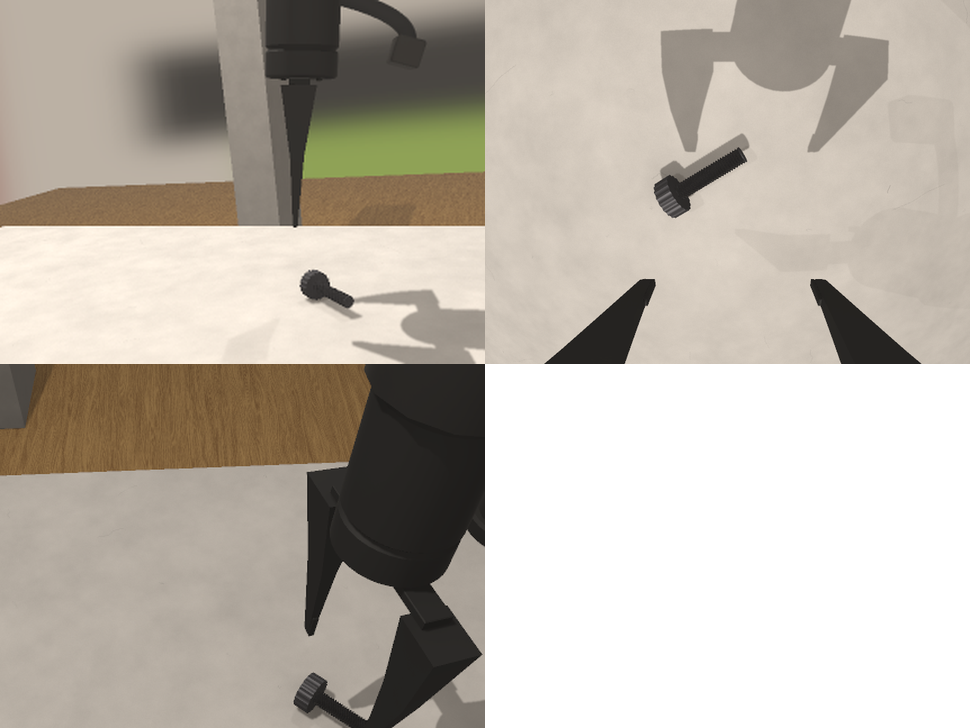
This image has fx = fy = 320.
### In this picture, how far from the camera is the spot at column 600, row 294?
10.9 inches

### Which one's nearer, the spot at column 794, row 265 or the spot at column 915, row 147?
the spot at column 915, row 147

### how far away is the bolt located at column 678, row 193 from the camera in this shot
8.6 inches

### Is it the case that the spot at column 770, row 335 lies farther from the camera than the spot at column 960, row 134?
yes

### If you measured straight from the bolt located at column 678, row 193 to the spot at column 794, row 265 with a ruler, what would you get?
4.7 inches

